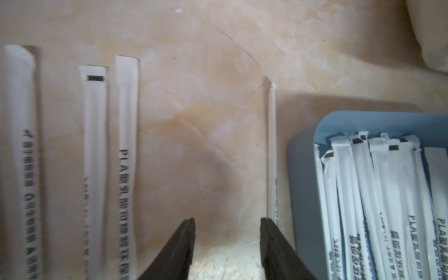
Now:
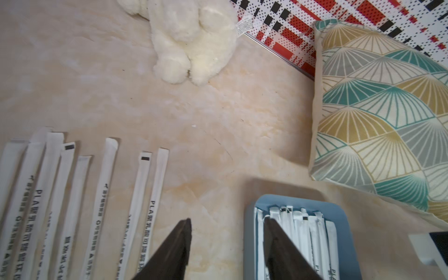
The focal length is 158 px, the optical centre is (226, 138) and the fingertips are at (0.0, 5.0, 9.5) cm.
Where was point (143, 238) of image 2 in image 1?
[118, 212]
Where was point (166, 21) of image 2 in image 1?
out of view
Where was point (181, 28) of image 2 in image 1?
out of view
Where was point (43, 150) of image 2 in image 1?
out of view
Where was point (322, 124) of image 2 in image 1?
out of view
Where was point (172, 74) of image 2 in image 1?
out of view
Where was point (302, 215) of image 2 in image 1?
[389, 143]
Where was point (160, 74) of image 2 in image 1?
out of view
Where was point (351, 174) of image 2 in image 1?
out of view
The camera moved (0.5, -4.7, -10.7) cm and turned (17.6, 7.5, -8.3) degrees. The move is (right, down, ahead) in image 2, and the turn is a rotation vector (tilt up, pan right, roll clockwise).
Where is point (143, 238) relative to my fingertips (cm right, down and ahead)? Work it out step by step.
Same point in image 1: (118, 212)
Lens distortion: small
Corrected for the turn = (118, 212) rotated by (-17.6, -7.5, 8.3) degrees = (35, 273)
Parallax in x = 35 - 143 = -108 px
Pixels from centre = 35 - 226 = -191 px
Depth = (focal length × move right - pixels from centre × move ahead) / parallax = (158 × 0.5 - (-191) × (-10.7)) / (-108) = (79 - 2043.7) / (-108) = -1964.7 / (-108) = 18.2 cm
Right of the camera ≈ -9.7 cm
Down from the camera ≈ 10.9 cm
From the fingertips = (right, down, depth) - fingertips = (-9.7, 10.9, 18.2) - (0.0, 5.0, 9.5) = (-9.7, 5.9, 8.7) cm
Between the fingers? no
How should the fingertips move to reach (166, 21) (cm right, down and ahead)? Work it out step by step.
Same point in image 1: out of view, so can't triangulate
Depth ≈ 20.3 cm
Right of the camera ≈ -7.7 cm
Down from the camera ≈ -14.2 cm
From the fingertips = (right, down, depth) - fingertips = (-7.7, -14.2, 20.3) - (0.0, 5.0, 9.5) = (-7.7, -19.2, 10.8) cm
Between the fingers? no
